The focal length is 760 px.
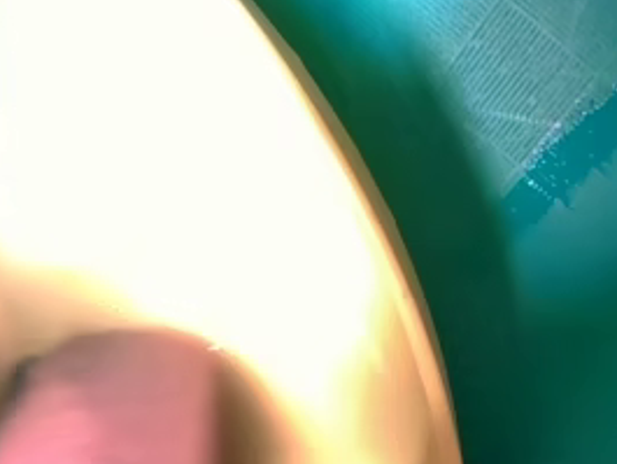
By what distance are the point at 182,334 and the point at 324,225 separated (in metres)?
0.027

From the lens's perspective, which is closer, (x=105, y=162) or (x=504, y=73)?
(x=504, y=73)

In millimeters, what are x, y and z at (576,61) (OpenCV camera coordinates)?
(27, -17, 74)

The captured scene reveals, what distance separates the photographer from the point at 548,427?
0.088 meters

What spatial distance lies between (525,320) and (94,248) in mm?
55

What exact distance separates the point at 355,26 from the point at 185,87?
0.021 meters

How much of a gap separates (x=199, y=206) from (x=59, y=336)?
31mm

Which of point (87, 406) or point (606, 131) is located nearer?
point (606, 131)

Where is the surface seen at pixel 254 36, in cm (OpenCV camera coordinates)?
(-0.5, -2.1, 8.6)

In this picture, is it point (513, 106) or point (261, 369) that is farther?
point (261, 369)

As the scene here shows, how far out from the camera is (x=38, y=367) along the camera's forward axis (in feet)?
0.368

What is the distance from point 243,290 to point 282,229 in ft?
0.034

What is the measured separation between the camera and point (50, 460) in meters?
0.105

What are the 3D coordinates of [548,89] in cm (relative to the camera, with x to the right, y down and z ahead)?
(2.5, -1.5, 7.6)

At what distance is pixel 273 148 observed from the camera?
0.293ft

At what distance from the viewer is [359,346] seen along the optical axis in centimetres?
9.3

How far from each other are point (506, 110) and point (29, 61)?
5.7cm

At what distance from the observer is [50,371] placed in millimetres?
111

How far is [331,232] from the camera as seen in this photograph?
90mm

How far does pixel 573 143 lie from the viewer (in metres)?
0.077

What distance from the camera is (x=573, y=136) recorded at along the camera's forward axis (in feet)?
0.251
